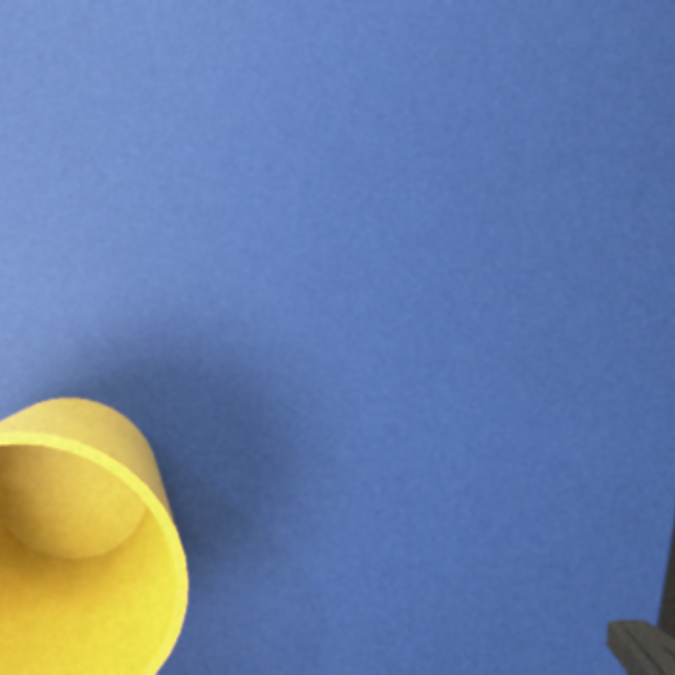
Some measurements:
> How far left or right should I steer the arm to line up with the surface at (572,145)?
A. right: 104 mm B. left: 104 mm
A.
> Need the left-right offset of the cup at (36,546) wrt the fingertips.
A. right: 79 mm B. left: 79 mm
B.
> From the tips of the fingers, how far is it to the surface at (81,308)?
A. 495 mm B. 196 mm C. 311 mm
B.
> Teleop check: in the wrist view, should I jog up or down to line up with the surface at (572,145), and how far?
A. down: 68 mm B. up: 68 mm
B.
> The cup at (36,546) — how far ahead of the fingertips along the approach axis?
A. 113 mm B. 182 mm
B.
